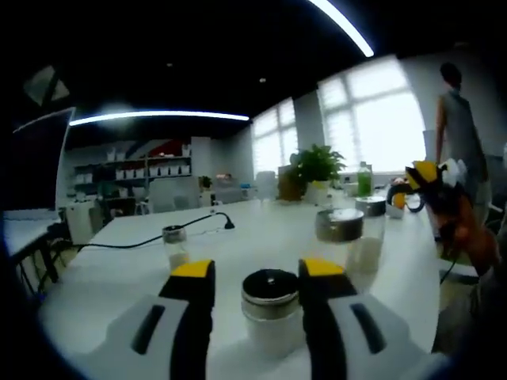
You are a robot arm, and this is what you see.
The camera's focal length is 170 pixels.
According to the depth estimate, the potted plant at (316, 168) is 95.2 centimeters from the camera.
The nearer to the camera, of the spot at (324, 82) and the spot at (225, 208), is the spot at (225, 208).
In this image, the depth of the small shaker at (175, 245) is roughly 24.7 centimeters.
